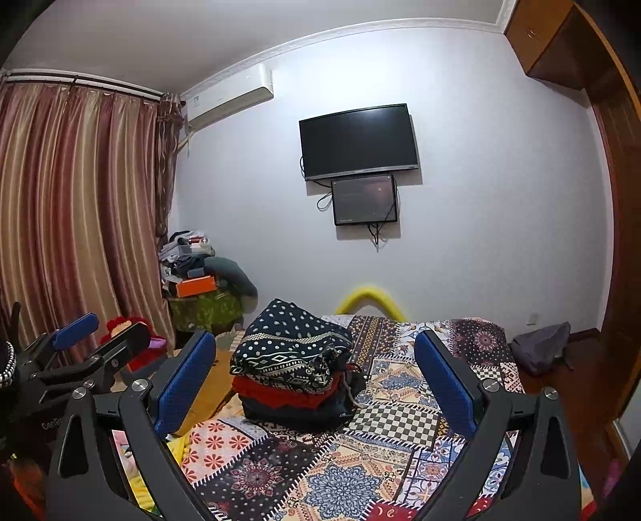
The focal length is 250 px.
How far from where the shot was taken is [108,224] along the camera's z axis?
129.2 cm

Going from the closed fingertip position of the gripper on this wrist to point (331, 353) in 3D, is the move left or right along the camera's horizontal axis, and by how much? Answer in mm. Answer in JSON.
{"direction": "right", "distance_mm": 34}

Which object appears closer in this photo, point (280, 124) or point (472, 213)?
point (472, 213)

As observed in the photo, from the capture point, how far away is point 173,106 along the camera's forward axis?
1726mm

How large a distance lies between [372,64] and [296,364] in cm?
183.3

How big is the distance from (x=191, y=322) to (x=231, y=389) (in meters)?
1.02

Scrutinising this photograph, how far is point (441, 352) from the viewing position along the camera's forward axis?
3.73 inches

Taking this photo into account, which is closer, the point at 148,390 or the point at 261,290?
the point at 148,390

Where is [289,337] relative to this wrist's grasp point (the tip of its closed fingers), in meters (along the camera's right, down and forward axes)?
(-0.051, 0.116, 0.383)

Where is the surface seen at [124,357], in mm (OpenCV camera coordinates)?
(-137, 66, 132)

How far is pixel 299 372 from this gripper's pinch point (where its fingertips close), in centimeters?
33.3

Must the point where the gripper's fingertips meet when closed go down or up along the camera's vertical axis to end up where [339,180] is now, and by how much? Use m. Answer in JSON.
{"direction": "up", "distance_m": 0.557}

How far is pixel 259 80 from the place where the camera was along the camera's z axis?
56.53 inches

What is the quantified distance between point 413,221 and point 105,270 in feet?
6.69

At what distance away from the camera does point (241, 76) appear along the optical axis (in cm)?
147.4

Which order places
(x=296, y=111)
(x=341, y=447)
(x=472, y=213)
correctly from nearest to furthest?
(x=341, y=447) → (x=472, y=213) → (x=296, y=111)

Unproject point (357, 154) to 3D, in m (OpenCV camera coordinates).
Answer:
(0.271, -0.680, 1.382)

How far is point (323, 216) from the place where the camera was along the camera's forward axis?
161.0 cm

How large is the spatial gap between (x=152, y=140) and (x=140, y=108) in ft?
1.19

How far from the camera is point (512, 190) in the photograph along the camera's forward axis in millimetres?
1129

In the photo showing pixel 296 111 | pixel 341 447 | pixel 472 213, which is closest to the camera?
pixel 341 447

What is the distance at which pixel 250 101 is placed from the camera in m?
1.60

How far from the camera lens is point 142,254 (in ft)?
5.02

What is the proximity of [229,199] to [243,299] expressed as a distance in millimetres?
823

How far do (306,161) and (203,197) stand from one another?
3.310 ft

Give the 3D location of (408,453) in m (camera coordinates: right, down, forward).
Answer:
(0.187, 0.367, 0.356)

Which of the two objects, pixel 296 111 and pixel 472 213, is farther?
pixel 296 111
